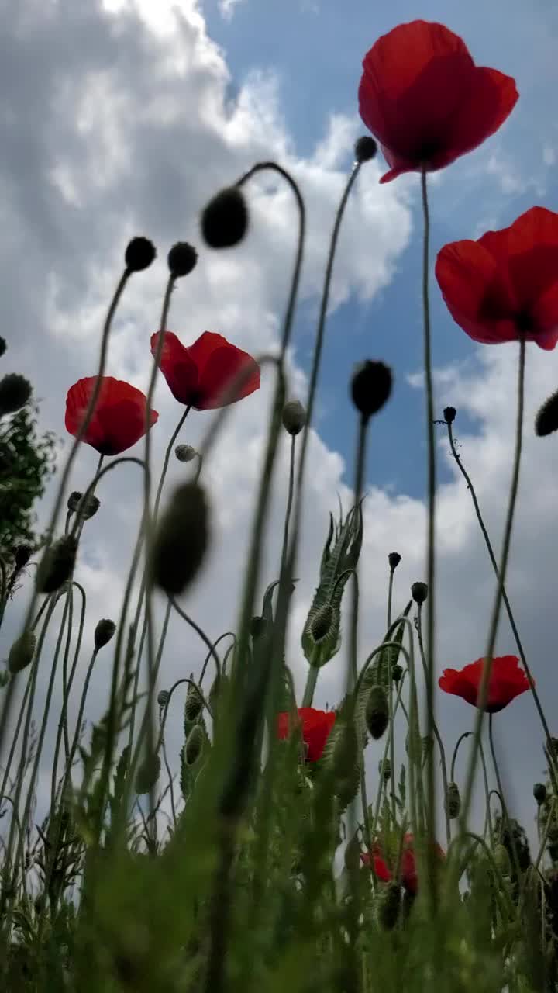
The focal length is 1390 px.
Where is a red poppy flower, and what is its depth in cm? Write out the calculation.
Location: (430, 98)
Edges: (363, 64), (495, 130)
Size in pixels = √((495 − 363)² + (130 − 64)²) = 148 px
True size ≈ 6.5 cm
Depth = focal length × true size ÷ size in pixels = 1390 × 6.5 ÷ 148 = 61.0 cm
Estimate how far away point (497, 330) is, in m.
0.660
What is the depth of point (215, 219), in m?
0.451
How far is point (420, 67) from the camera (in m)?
0.603
